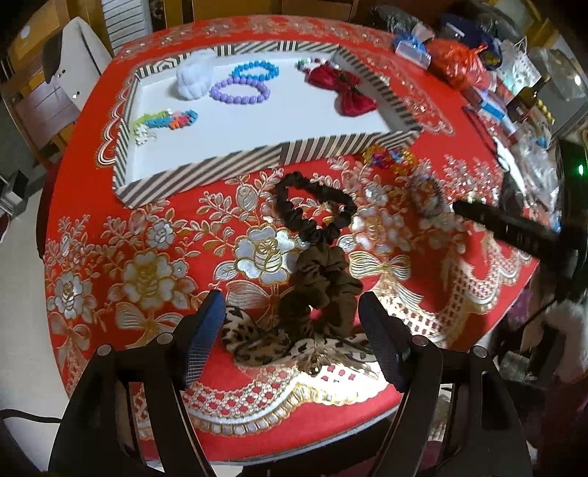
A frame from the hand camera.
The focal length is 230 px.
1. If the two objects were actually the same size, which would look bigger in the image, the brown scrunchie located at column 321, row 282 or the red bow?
The brown scrunchie.
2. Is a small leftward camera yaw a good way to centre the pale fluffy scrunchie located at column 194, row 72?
Yes.
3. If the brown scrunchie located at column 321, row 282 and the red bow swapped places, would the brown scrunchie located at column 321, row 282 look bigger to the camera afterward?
No.
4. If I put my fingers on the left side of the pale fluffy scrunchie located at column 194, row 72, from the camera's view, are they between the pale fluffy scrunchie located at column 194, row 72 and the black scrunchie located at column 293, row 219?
No.
